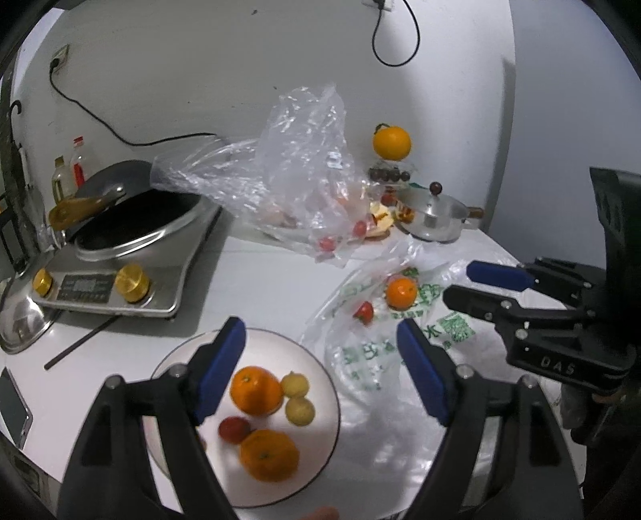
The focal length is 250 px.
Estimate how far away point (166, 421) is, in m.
0.049
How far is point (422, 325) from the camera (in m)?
0.284
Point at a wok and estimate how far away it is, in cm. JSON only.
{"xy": [120, 248], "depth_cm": 25.4}
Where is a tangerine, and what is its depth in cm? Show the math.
Position in the image: (402, 293)
Edges: (395, 310), (407, 276)
Apparent size = √((407 - 395)² + (310 - 276)²) = 36 px
True size ≈ 4.6 cm
Distance from the camera = focal length × true size / apparent size = 250 × 4.6 / 36 = 31.9 cm
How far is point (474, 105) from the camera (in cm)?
60.3
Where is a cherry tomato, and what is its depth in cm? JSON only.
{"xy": [365, 311], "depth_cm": 27.5}
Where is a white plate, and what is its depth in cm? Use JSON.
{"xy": [329, 384], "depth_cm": 18.9}
